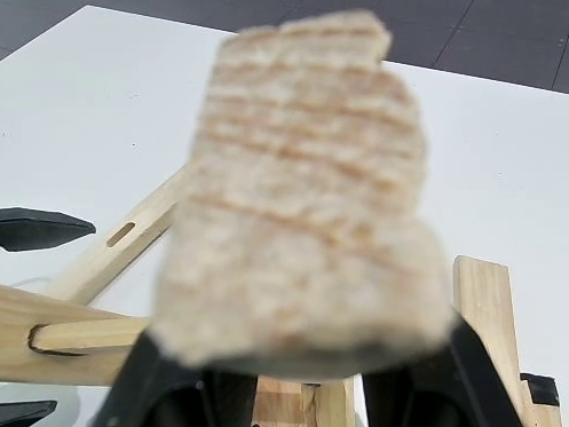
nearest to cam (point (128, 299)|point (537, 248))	point (537, 248)
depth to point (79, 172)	17.3 inches
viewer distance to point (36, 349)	5.6 inches
